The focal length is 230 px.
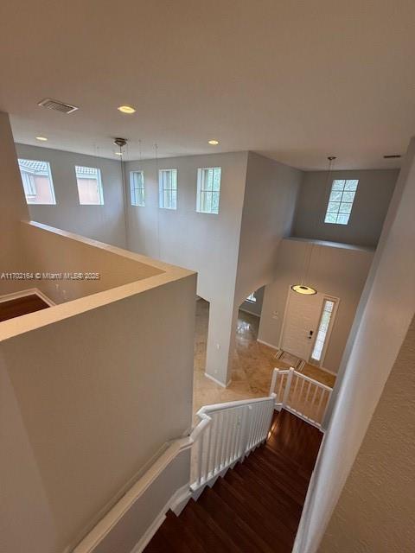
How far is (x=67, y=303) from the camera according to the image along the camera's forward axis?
1111mm

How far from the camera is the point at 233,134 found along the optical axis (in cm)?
308

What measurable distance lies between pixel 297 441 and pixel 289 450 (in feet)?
0.90

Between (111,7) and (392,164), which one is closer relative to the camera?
(111,7)

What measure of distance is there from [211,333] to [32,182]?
539 centimetres

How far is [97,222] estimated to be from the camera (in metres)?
6.54

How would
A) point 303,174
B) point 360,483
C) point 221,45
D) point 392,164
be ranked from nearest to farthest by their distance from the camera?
point 360,483, point 221,45, point 392,164, point 303,174

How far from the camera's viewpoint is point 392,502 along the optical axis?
51cm

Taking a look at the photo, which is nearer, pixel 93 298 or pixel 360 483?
pixel 360 483

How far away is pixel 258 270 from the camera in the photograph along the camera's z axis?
5.39 metres

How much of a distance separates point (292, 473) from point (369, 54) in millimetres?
4135

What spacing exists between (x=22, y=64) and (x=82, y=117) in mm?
1167

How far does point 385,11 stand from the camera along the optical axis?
1027 mm

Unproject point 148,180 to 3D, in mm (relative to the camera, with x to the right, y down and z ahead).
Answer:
(-1586, -2581, 6188)

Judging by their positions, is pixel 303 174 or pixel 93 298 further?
pixel 303 174

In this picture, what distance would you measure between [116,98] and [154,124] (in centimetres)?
79

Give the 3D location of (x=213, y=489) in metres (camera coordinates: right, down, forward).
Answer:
(0.06, 2.16, 2.34)

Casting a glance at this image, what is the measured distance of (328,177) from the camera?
5.86m

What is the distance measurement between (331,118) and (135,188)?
571 centimetres

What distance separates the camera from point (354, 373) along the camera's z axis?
1802 millimetres

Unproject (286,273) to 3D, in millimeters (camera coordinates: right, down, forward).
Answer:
(2085, -80, 6090)

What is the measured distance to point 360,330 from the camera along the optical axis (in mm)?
2742

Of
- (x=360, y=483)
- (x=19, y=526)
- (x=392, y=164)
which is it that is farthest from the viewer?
(x=392, y=164)
